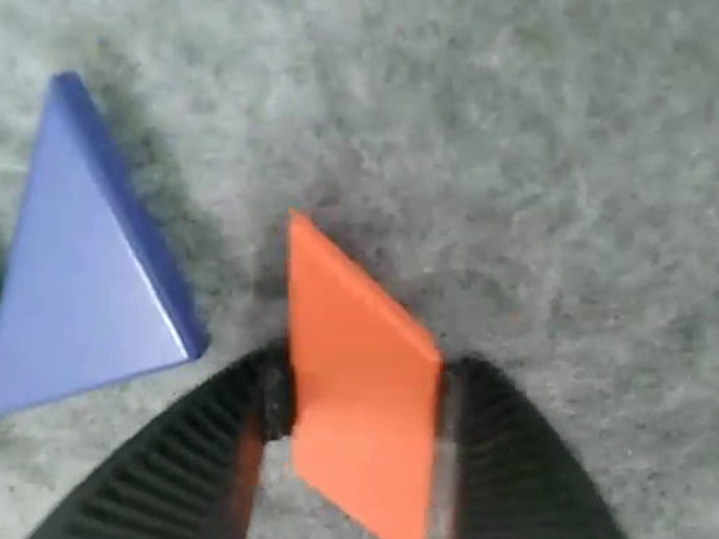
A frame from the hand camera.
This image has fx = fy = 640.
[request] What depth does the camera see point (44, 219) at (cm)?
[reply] Its depth is about 9.7 centimetres.
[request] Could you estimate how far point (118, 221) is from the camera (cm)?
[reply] Point (118, 221) sits about 9.6 centimetres away.
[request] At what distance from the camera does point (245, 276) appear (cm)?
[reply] It's 11.3 centimetres away.
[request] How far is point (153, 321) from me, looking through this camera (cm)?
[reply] 10.2 centimetres, roughly.
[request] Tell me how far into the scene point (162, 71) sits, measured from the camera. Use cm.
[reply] The depth is 9.9 centimetres.
